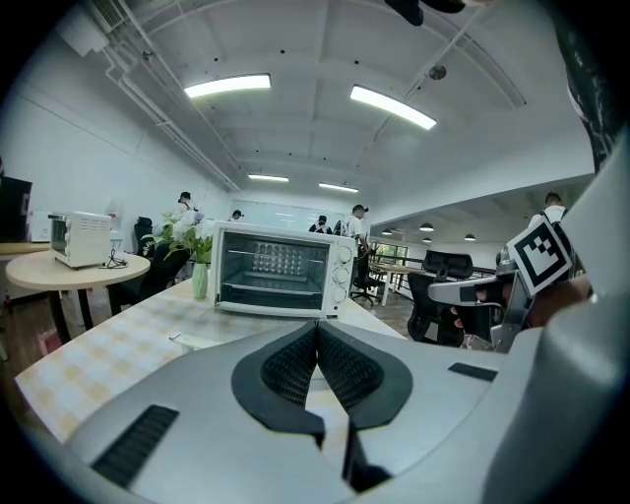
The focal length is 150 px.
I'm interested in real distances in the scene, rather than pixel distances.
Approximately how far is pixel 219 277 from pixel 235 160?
18.081 ft

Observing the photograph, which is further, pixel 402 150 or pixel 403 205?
pixel 403 205

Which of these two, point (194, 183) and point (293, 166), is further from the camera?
point (293, 166)

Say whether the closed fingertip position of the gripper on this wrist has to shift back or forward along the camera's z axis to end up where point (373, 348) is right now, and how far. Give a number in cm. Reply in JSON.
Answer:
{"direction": "back", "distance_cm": 4.2}

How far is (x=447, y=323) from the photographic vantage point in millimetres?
933

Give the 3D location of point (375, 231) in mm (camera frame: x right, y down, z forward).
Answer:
(2521, -838, 5947)

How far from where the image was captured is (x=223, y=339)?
30.0cm

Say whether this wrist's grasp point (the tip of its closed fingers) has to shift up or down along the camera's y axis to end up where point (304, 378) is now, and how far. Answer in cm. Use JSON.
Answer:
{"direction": "down", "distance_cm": 3.4}

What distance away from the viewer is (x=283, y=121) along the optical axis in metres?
3.000

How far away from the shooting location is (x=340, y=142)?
3666 millimetres

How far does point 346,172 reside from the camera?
199.75 inches

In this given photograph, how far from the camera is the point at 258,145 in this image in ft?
12.754

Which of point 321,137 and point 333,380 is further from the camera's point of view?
point 321,137

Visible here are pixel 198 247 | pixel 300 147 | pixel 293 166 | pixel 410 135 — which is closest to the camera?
pixel 198 247

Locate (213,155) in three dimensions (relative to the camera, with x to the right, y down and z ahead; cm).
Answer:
(-282.6, -268.8, 322.0)

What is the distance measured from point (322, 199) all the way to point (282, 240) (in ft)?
18.191

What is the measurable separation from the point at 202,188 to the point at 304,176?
3.630m

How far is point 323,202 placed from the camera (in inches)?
220.55

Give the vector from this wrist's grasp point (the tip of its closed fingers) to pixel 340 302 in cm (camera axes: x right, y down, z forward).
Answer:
(7.3, 11.2, 35.5)

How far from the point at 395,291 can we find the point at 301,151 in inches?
202.88

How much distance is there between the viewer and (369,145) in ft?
11.651

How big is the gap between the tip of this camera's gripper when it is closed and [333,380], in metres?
0.044

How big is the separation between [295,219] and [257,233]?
5288 mm

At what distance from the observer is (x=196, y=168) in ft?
10.306

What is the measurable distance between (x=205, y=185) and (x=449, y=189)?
6645 millimetres

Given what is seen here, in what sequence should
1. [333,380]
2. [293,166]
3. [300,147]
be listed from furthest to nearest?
[293,166]
[300,147]
[333,380]

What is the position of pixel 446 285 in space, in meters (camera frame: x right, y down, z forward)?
(0.179, 0.047, 0.162)
